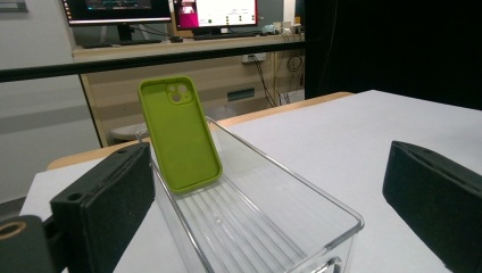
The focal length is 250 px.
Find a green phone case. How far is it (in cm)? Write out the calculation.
Position in the image: (183, 145)
Opposite edges: (161, 79), (197, 186)
Apparent span = sqrt((197 - 161)**2 + (186 - 79)**2) = 113 px
True span ~ 15.3 cm
Distance = focal length * true span / apparent span = 250 * 15.3 / 113 = 33.8 cm
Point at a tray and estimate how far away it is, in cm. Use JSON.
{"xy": [258, 223], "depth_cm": 25.4}
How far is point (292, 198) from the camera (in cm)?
21.6
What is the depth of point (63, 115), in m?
1.218
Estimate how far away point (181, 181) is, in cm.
30.9
